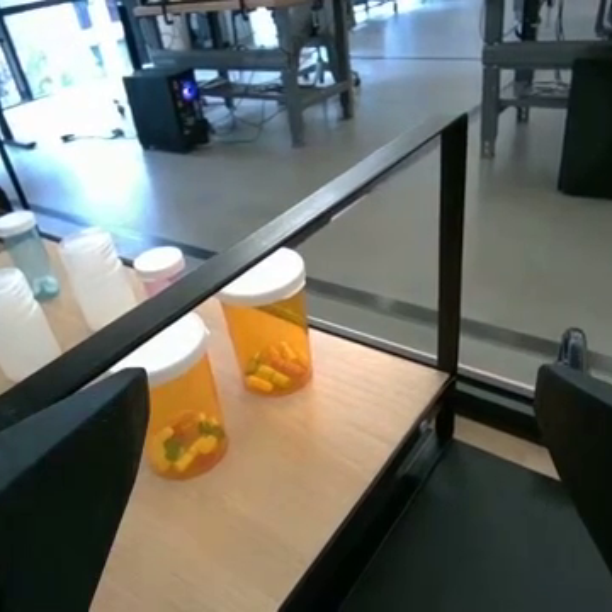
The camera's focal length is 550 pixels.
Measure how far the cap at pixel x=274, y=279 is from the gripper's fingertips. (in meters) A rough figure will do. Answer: 0.16 m
